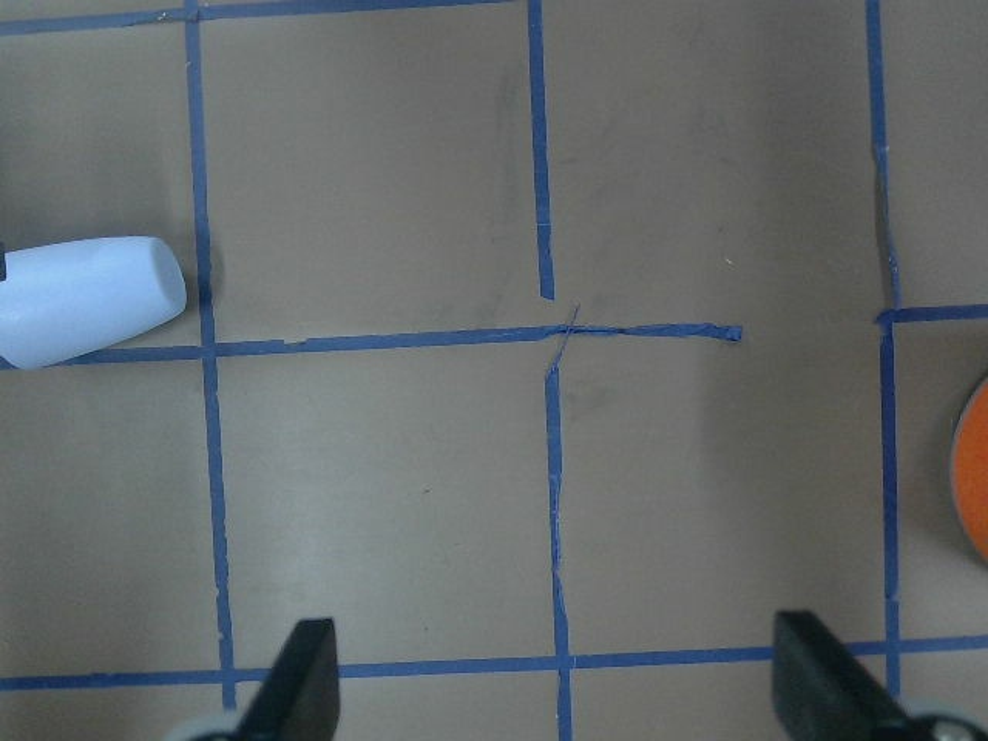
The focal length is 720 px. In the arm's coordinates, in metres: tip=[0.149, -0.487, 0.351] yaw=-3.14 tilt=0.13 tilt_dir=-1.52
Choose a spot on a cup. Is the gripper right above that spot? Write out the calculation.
Cup: pixel (87, 301)
Going straight down, the gripper lands at: (523, 467)
Gap right in the picture ≈ -0.273 m
Gap up in the picture ≈ 0.116 m
Picture right, in the arm's axes = (cos(yaw), sin(yaw)) = (cos(-3.14), sin(-3.14)) = (-1.000, -0.002)
Picture up, in the arm's axes = (-sin(yaw), cos(yaw)) = (0.002, -1.000)
Move = gap right × picture right + gap up × picture up = -0.273 × (-1.000, -0.002) + 0.116 × (0.002, -1.000) = (0.273, -0.115) m
Target = tip + move = (0.149, -0.487) + (0.273, -0.115) = (0.422, -0.602) m
Length of the move = √(0.273² + (-0.115)²) = 0.296 m
Lined up (within 0.02 m)? 0.296 ≥ 0.02, so no
